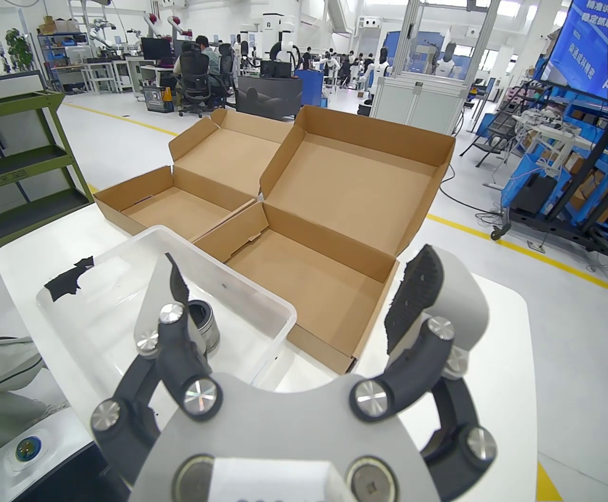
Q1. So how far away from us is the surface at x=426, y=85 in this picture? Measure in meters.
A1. About 2.272 meters.

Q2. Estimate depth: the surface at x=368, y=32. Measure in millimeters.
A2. About 4515 millimeters.

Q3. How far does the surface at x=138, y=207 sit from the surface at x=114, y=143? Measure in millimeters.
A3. About 2618 millimeters.

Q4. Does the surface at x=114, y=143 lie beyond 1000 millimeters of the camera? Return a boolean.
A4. True

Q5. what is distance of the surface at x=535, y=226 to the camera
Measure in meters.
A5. About 1.667 meters.

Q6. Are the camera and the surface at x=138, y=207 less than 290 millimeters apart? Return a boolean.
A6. False

